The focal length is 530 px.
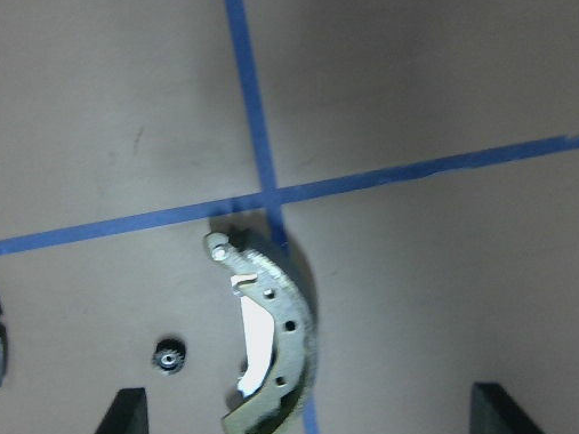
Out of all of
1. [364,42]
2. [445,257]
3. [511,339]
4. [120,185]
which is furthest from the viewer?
[511,339]

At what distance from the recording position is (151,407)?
37.0cm

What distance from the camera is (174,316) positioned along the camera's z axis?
34.6cm

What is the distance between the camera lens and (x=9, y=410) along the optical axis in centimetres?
36.9

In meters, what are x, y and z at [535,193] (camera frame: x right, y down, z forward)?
(0.151, -0.015, 0.334)

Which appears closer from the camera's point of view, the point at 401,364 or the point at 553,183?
the point at 553,183

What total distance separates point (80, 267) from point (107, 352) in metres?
0.064

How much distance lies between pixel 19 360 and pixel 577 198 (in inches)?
14.94

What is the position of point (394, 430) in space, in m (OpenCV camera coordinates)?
(0.076, 0.155, 0.393)

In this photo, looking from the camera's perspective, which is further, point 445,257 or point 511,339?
point 511,339

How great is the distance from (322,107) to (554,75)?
0.439 ft

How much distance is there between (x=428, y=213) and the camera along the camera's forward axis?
0.334m

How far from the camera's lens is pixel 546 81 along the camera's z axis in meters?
0.310

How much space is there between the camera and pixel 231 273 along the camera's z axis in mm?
338

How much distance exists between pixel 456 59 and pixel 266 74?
0.108 metres

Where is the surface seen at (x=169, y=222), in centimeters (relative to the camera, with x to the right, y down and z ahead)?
(-7.4, 0.3, 32.5)

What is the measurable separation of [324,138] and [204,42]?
8.8cm

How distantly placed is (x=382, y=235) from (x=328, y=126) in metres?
0.079

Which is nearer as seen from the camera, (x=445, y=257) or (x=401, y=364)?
(x=445, y=257)

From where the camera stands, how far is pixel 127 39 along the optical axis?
28.8 cm

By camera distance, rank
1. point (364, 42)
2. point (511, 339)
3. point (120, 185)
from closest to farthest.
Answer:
point (364, 42), point (120, 185), point (511, 339)

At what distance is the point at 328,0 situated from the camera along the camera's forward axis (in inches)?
11.33

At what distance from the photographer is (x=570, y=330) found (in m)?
0.372
